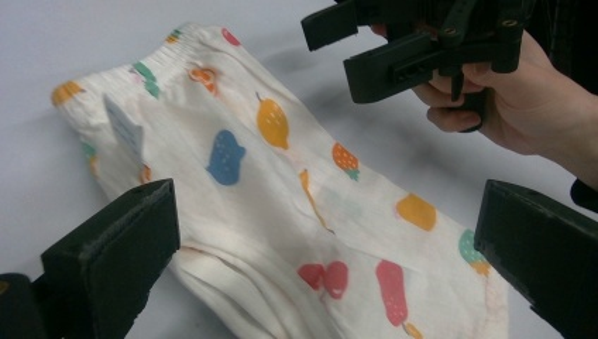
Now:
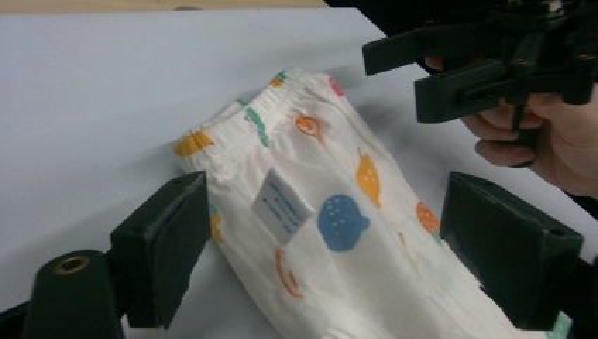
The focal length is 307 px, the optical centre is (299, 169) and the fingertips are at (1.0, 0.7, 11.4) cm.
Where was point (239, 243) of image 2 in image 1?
[109, 176]
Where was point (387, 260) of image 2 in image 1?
[261, 183]
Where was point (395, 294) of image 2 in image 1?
[272, 213]
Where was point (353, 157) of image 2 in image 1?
[251, 101]
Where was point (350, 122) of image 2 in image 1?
[247, 69]
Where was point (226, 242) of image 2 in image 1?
[101, 178]
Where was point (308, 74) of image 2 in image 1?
[201, 27]
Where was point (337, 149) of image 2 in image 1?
[233, 94]
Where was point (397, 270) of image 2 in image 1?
[270, 191]
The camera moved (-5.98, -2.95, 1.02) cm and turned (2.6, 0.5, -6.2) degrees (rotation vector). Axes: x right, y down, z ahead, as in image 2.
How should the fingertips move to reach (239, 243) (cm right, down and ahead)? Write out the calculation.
Same point in image 1: (109, 176)
Lens distortion: small
With the camera's turn undone = (109, 176) rotated by (-2.6, -0.5, 6.2) degrees = (105, 169)
Shift in x = 105 - 239 = -134 px
Pixels from centre = 105 - 299 = -194 px
Depth = (focal length · move right - pixels from centre · move ahead) / shift = (307 · (-5.98) - (-194) · 1.02) / (-134) = (-1835.86 - (-197.88)) / (-134) = -1637.98 / (-134) = 12.2 cm
Right of the camera = (x - centre x) · depth / focal length = (239 - 299) · 12.2 / 307 = -2.4 cm
Down from the camera = (y - centre y) · depth / focal length = (243 - 169) · 12.2 / 307 = 2.9 cm
Offset = (right, down, depth) - fingertips = (-2.4, 2.9, 12.2) - (1.0, 0.7, 11.4) = (-3.4, 2.2, 0.8) cm
Between the fingers? no
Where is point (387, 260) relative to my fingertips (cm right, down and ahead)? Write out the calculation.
Same point in image 1: (261, 183)
Lens distortion: small
With the camera's turn undone = (261, 183) rotated by (-2.6, -0.5, 6.2) degrees = (256, 193)
Shift in x = 256 - 387 = -131 px
Pixels from centre = 256 - 299 = -43 px
Depth = (focal length · move right - pixels from centre · move ahead) / shift = (307 · (-5.98) - (-43) · 1.02) / (-131) = (-1835.86 - (-43.86)) / (-131) = -1792 / (-131) = 13.7 cm
Right of the camera = (x - centre x) · depth / focal length = (387 - 299) · 13.7 / 307 = 3.9 cm
Down from the camera = (y - centre y) · depth / focal length = (260 - 169) · 13.7 / 307 = 4.1 cm
Offset = (right, down, depth) - fingertips = (3.9, 4.1, 13.7) - (1.0, 0.7, 11.4) = (2.9, 3.4, 2.3) cm
Between the fingers? no
